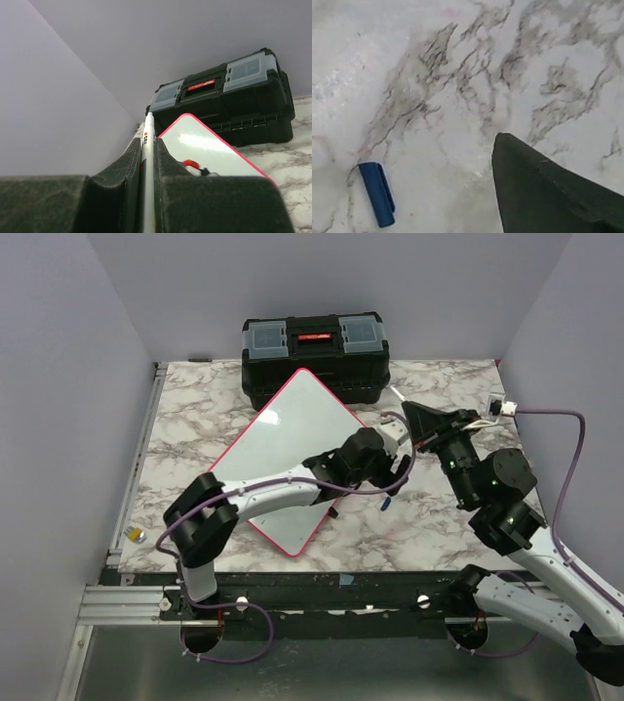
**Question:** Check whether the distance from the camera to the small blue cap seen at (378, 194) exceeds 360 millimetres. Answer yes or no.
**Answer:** no

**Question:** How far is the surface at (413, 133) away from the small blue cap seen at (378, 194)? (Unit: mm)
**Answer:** 48

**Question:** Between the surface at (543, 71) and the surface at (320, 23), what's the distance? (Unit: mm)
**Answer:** 165

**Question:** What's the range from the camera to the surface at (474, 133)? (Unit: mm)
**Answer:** 317

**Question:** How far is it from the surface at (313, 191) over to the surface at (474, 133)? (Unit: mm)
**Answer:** 115

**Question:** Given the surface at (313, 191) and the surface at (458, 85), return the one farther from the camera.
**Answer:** surface at (458, 85)

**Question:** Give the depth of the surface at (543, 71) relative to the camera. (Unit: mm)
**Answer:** 343

